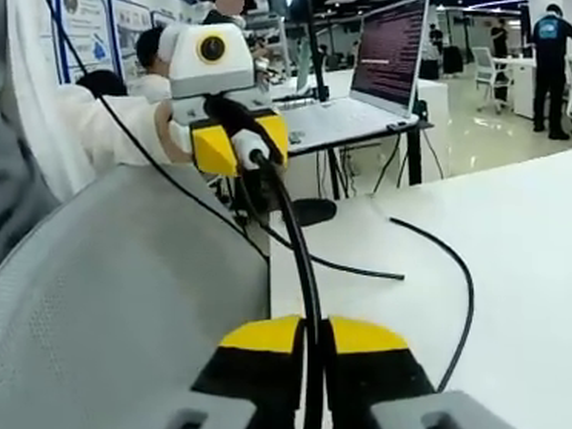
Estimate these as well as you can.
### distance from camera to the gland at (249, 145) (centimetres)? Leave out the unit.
19.1

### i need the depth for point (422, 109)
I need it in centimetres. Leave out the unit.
67.6

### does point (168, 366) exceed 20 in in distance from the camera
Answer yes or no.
no

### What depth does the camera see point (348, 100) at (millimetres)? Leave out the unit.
798

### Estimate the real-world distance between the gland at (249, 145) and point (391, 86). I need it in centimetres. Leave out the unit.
53.2

